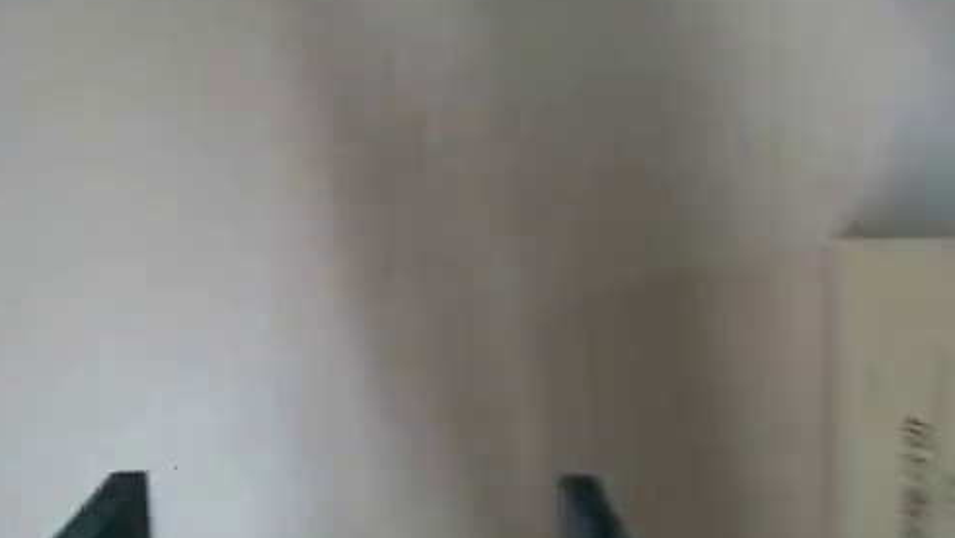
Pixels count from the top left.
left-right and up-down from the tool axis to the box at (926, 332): 12.7 inches right, 1.5 inches down.
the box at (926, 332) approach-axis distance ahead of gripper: 11.8 inches.
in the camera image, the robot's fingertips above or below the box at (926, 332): Below.
